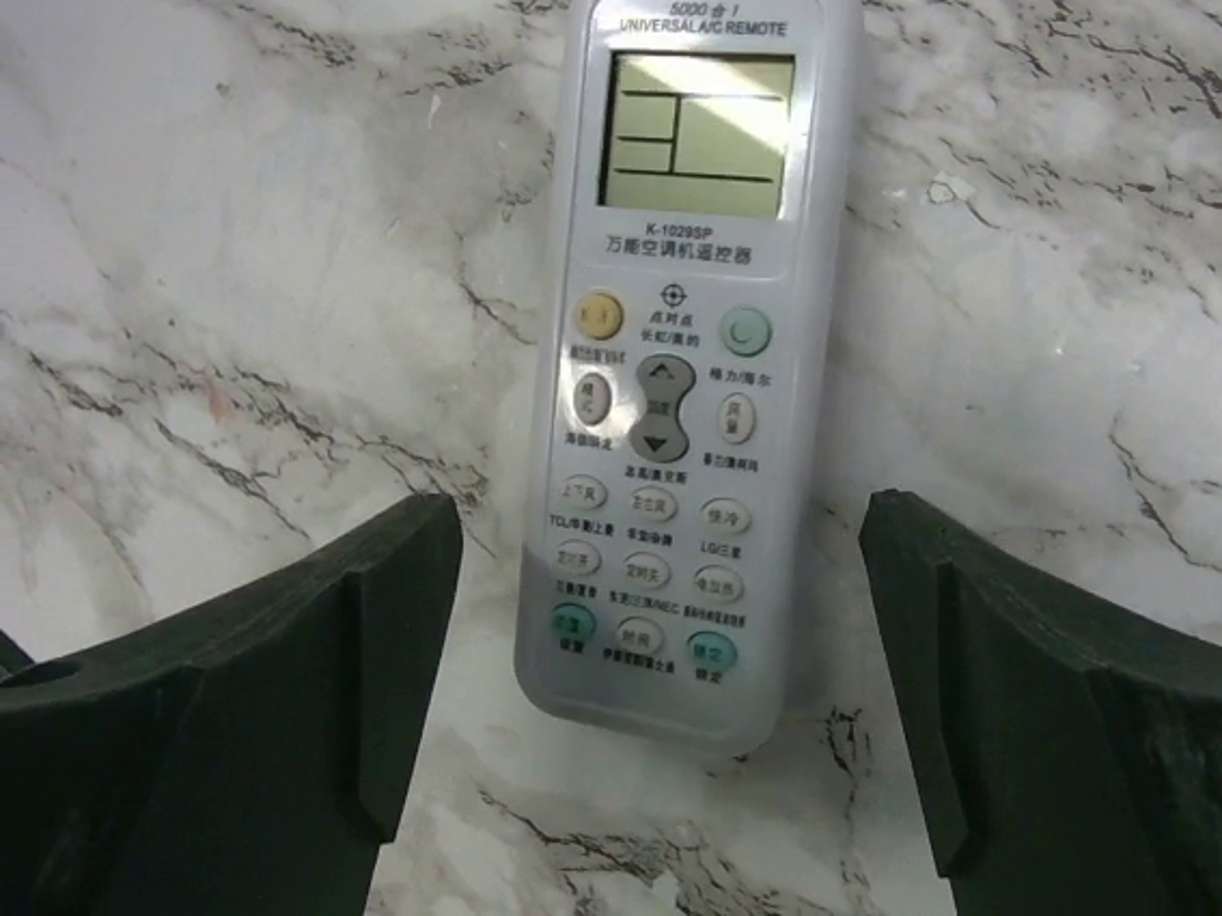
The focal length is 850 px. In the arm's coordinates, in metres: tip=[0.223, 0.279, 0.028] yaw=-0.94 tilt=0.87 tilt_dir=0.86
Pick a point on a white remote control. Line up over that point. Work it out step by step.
White remote control: pixel (712, 70)
Where the gripper would land: (660, 515)
Offset right in the image ≈ 0.012 m
Offset up in the image ≈ 0.073 m
Image right, in the arm's axes = (cos(yaw), sin(yaw)) = (cos(-0.94), sin(-0.94)) = (0.590, -0.808)
Image up, in the arm's axes = (-sin(yaw), cos(yaw)) = (0.808, 0.590)
Move = offset right × image right + offset up × image up = 0.012 × (0.590, -0.808) + 0.073 × (0.808, 0.590) = (0.066, 0.033) m
New position = tip + move = (0.223, 0.279) + (0.066, 0.033) = (0.289, 0.312) m
Distance to move = √(0.066² + 0.033²) = 0.074 m
Already lined up (within 0.02 m)? 0.074 ≥ 0.02, so no
